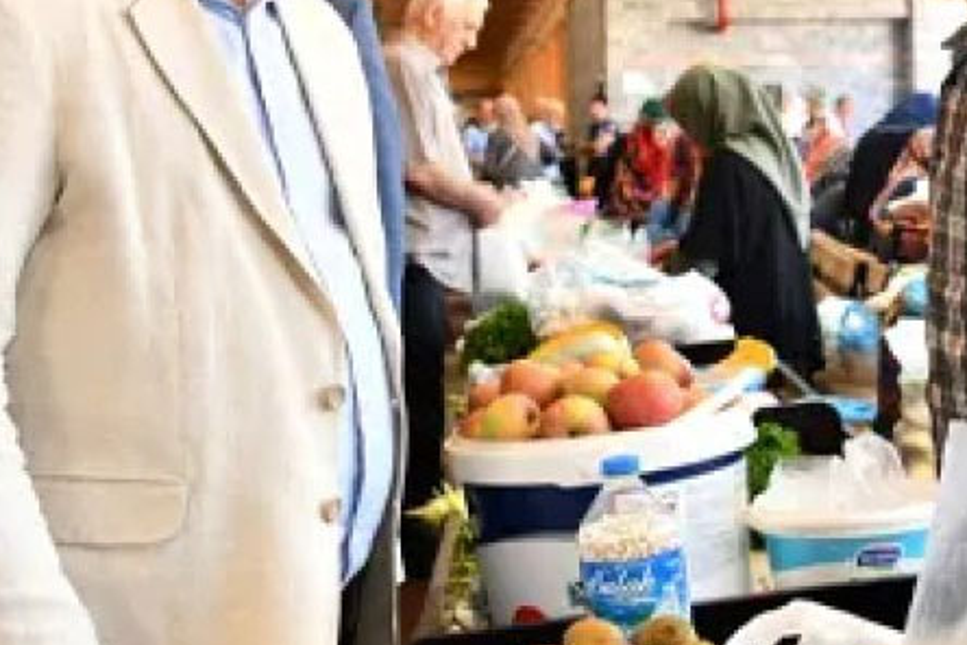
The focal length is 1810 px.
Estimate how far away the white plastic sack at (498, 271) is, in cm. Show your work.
Endpoints: (499, 223), (499, 301)
Real size: about 22.5 cm
Size in the image = 301 - 223 = 78 px
Distance = focal length * real size / size in the image = 1810 * 22.5 / 78 = 522.1 cm
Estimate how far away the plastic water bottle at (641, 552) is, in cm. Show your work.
Endpoints: (617, 454), (635, 629)
Real size: about 18.3 cm
Size in the image = sqrt((635 - 617)^2 + (629 - 454)^2) = 176 px
Distance = focal length * real size / size in the image = 1810 * 18.3 / 176 = 188.2 cm
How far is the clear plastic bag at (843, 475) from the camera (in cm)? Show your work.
Endpoints: (753, 501), (928, 479)
Real size: about 25.4 cm
Size in the image = sqrt((928 - 753)^2 + (501 - 479)^2) = 176 px
Distance = focal length * real size / size in the image = 1810 * 25.4 / 176 = 261.2 cm
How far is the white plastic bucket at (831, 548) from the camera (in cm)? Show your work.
Endpoints: (755, 537), (931, 523)
Real size: about 23.3 cm
Size in the image = sqrt((931 - 755)^2 + (537 - 523)^2) = 177 px
Distance = focal length * real size / size in the image = 1810 * 23.3 / 177 = 238.3 cm
